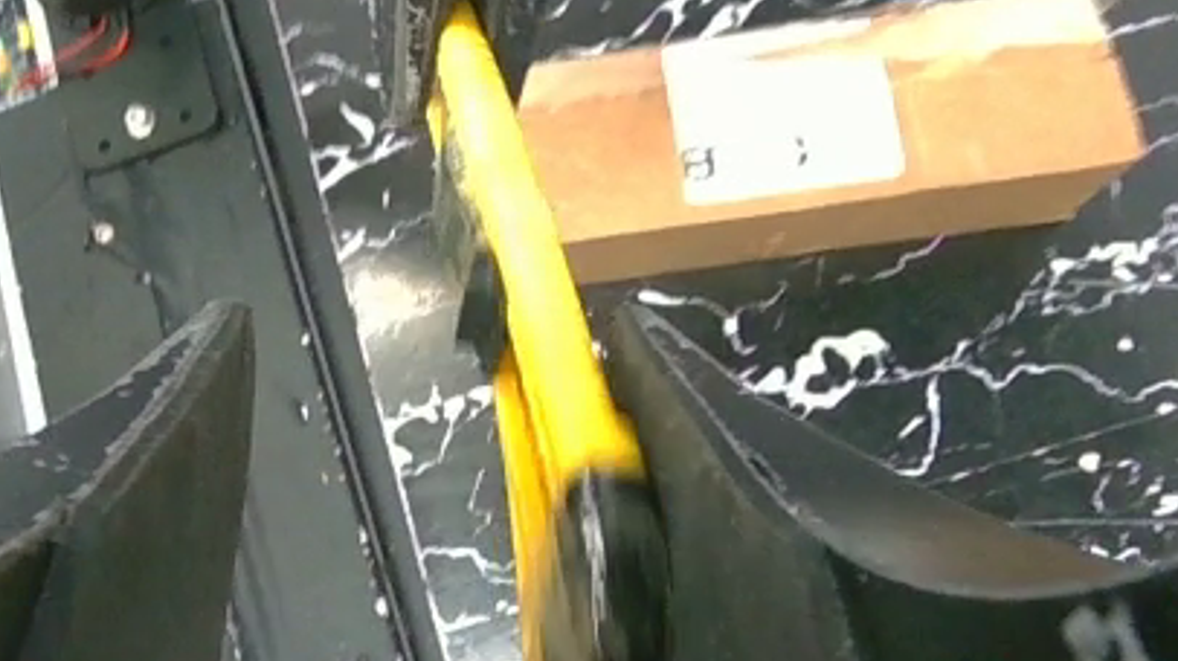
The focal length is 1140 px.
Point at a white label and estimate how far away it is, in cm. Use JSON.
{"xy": [767, 129], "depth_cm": 41.2}
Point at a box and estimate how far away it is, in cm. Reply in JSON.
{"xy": [982, 114], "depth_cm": 40.1}
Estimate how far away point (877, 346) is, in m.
0.454
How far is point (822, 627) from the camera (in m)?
0.066
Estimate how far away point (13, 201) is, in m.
0.526
